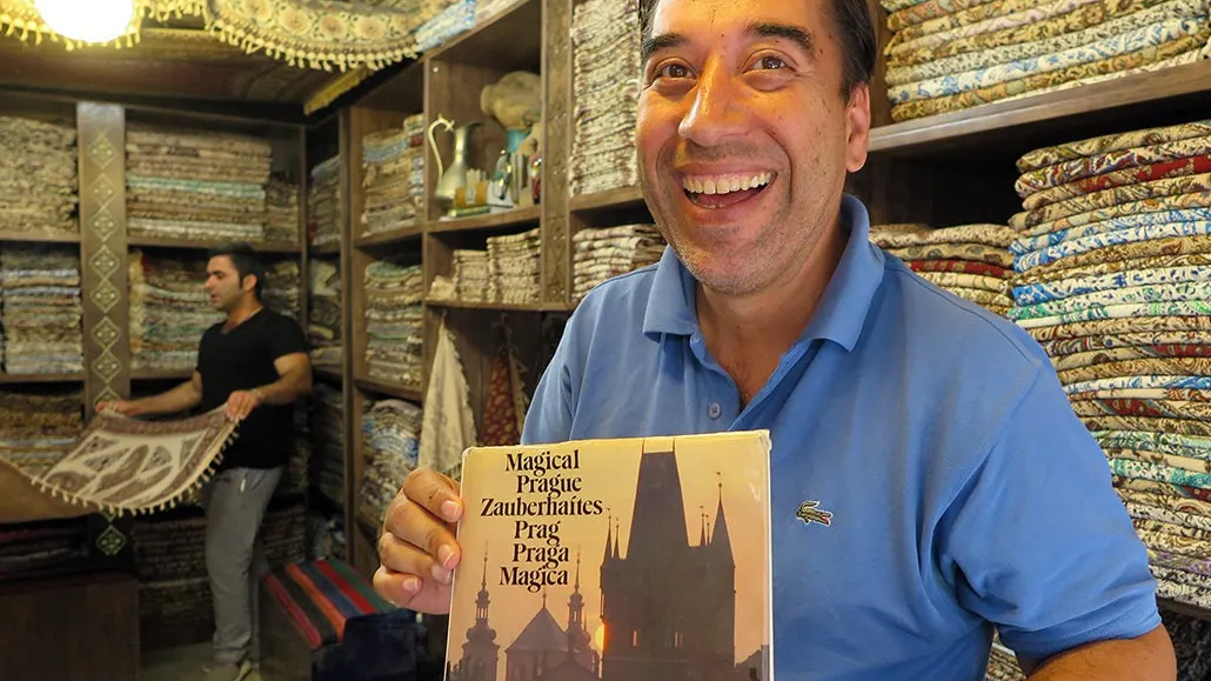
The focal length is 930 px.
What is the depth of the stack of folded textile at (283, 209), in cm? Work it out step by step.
Edge pixels: (282, 179), (280, 242)
Real size ~ 33.1 cm
Size in pixels = sqrt((282 - 280)**2 + (242 - 179)**2) = 63 px
Depth = focal length * real size / size in pixels = 930 * 33.1 / 63 = 488.6 cm
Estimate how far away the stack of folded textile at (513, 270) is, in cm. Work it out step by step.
Edge pixels: (516, 233), (516, 304)
Real size ~ 20.5 cm
Size in pixels = 304 - 233 = 71 px
Depth = focal length * real size / size in pixels = 930 * 20.5 / 71 = 268.5 cm
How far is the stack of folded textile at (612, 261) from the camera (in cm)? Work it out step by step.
Edge pixels: (571, 290), (665, 244)
Real size ~ 24.4 cm
Size in pixels = sqrt((665 - 571)**2 + (290 - 244)**2) = 105 px
Depth = focal length * real size / size in pixels = 930 * 24.4 / 105 = 216.1 cm
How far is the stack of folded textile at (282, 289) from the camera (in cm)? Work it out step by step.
Edge pixels: (284, 259), (284, 314)
Real size ~ 29.8 cm
Size in pixels = 314 - 259 = 55 px
Depth = focal length * real size / size in pixels = 930 * 29.8 / 55 = 503.9 cm
